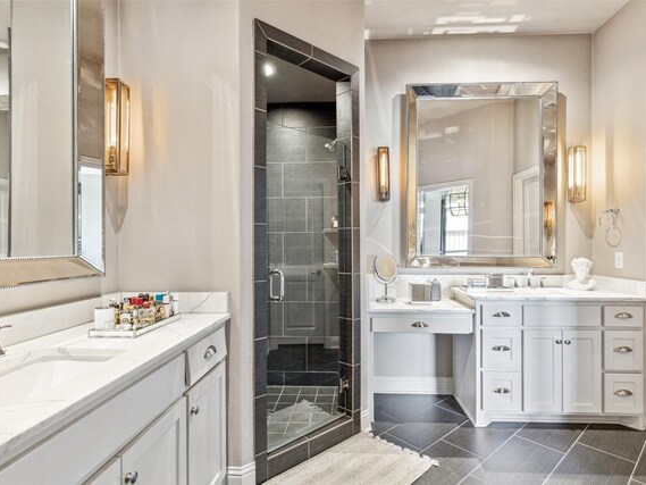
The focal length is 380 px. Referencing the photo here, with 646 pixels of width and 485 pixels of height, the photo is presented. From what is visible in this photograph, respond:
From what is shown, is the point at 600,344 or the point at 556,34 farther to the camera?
the point at 556,34

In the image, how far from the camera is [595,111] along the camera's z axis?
320 cm

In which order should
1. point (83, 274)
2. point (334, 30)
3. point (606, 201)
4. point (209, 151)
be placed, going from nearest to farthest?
point (83, 274)
point (209, 151)
point (334, 30)
point (606, 201)

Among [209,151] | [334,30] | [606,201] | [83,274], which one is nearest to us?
[83,274]

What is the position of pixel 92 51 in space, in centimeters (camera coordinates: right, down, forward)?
(-106, -87, 174)

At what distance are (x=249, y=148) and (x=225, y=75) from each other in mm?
399

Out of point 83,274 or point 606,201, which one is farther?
point 606,201

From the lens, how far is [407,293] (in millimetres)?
3288

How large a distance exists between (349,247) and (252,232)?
76cm

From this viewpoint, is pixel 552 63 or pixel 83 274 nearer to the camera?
pixel 83 274

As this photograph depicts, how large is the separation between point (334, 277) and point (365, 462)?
51.3 inches

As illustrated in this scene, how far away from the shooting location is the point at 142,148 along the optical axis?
205cm

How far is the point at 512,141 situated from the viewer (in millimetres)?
3242

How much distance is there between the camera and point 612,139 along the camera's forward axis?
119 inches

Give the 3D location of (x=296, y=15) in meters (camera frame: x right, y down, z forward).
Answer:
(-0.16, -1.37, 2.28)

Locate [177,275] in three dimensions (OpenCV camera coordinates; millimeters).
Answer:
(-790, 179, 2058)

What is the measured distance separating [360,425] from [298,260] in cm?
145

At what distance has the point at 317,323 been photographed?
11.0ft

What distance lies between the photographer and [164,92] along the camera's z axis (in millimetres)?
2040

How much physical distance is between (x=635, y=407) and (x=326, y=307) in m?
2.33

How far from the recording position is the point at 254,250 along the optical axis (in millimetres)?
2077

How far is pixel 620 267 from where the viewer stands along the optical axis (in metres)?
2.90

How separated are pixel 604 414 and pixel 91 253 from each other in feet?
11.2
